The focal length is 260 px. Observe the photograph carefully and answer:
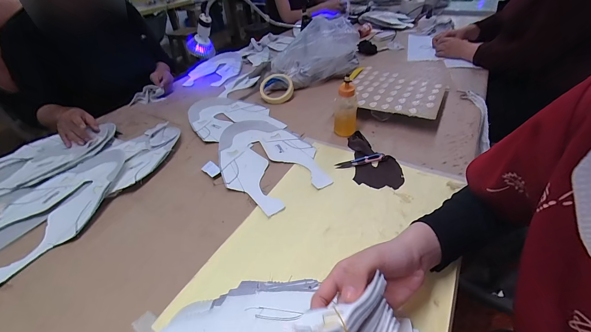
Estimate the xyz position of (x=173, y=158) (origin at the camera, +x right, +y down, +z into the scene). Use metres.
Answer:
(-0.268, -0.017, 0.578)

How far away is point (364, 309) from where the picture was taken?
214 millimetres

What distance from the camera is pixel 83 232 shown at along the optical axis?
43.7 cm

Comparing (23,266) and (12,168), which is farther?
(12,168)

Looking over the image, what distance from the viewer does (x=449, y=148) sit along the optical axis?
0.550 meters

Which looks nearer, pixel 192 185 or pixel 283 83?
pixel 192 185

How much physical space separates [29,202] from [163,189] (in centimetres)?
25.5

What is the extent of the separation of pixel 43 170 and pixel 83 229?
0.825 feet

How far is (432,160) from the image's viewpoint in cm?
52.7

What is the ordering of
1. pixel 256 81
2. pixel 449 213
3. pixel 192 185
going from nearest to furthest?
pixel 449 213 → pixel 192 185 → pixel 256 81

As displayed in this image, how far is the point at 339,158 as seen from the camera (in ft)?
1.798

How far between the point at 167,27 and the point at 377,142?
2529 millimetres

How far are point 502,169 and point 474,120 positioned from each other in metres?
0.392

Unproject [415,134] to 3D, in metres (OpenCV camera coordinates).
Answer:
(0.271, -0.072, 0.597)

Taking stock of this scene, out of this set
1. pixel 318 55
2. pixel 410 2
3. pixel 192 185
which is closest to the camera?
pixel 192 185

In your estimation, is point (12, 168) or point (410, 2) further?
point (410, 2)

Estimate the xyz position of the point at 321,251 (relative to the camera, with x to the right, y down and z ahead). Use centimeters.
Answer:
(3.7, 12.4, 38.2)

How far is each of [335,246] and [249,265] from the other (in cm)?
12.6

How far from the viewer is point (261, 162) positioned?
547 millimetres

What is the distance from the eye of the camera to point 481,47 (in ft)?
3.025

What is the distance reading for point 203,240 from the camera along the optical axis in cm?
42.3

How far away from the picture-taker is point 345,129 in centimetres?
61.4

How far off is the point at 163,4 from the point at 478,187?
2.556 m
